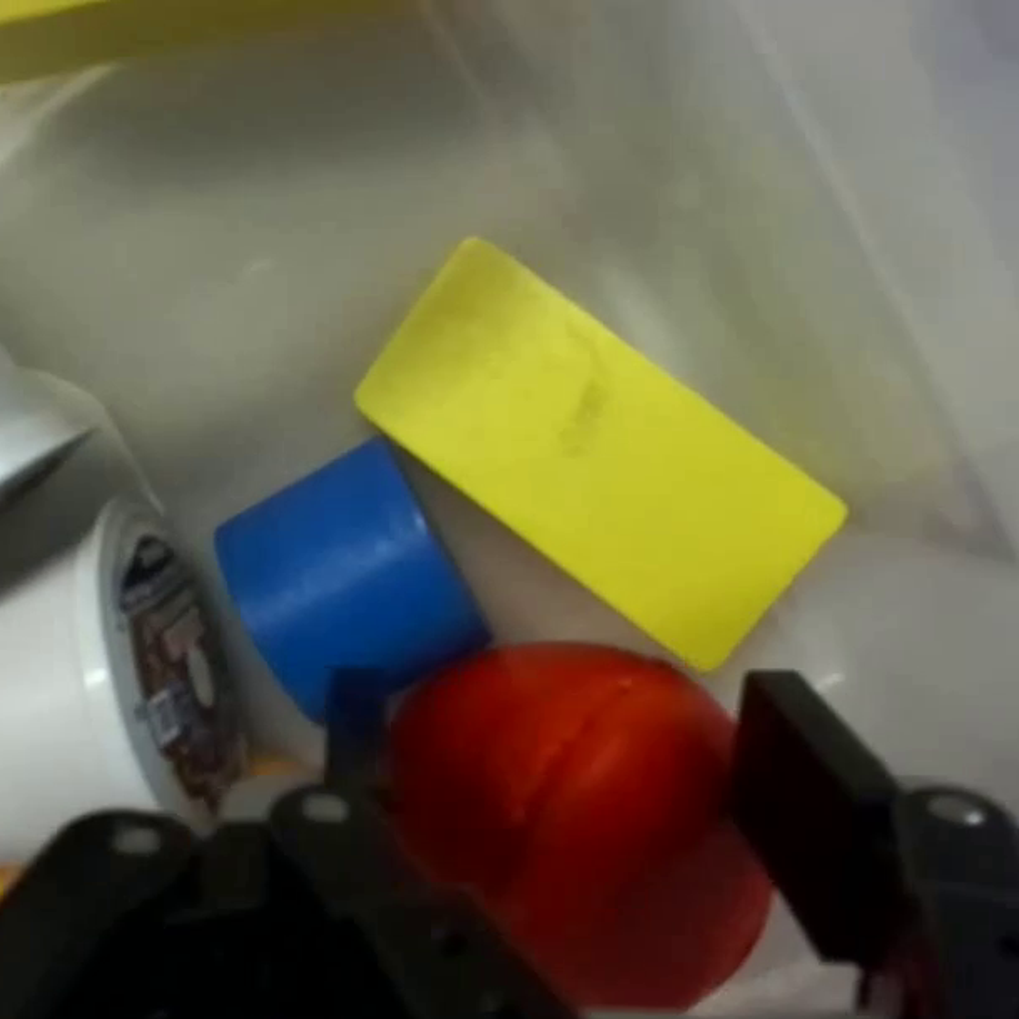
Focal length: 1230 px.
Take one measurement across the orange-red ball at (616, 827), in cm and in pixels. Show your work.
Physical size ≈ 6.0 cm
Edge pixels: (447, 670), (750, 952)
Size in pixels = √((750 − 447)² + (952 − 670)²) = 414 px
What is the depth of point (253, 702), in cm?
19.0
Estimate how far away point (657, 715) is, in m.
0.163
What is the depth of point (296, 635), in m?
0.171
